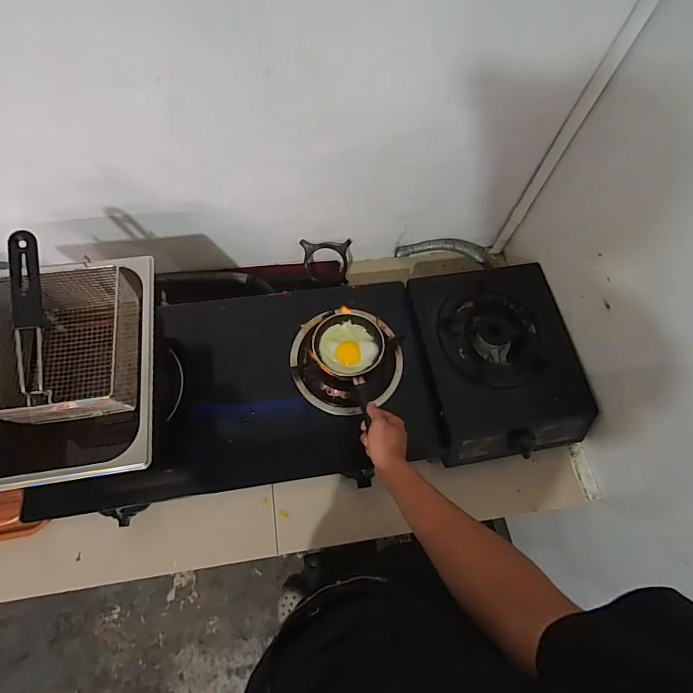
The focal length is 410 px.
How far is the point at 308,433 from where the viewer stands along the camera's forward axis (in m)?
1.021

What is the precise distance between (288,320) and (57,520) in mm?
607

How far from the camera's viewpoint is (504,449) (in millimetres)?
757

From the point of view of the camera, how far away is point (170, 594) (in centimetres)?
121.2

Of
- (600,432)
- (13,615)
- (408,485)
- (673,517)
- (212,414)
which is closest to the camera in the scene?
(408,485)

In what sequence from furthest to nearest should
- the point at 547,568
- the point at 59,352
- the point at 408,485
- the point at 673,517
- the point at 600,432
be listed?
the point at 547,568, the point at 600,432, the point at 59,352, the point at 673,517, the point at 408,485

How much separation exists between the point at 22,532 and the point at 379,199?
0.902 metres

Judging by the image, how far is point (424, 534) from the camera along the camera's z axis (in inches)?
19.25

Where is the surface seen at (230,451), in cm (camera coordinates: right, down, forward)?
(-26.0, 23.6, 91.4)

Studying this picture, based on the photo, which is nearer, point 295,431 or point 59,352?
point 59,352

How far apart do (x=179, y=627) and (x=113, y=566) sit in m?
0.621

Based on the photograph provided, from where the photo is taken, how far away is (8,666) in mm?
1116

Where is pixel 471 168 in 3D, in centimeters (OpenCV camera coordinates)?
(24.5, -34.8, 79.6)

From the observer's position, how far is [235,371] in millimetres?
993

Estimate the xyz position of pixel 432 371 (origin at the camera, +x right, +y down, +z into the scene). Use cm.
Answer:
(16.2, 4.6, 76.7)

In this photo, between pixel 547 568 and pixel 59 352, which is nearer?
pixel 59 352

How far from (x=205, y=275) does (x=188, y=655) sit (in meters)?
1.079

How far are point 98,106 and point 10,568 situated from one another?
2.543 feet

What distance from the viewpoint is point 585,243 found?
2.377ft

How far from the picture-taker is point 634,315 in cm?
65.8

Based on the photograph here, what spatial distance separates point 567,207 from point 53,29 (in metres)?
0.830

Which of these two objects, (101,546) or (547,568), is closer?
(101,546)

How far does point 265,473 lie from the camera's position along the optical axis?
95.2 centimetres
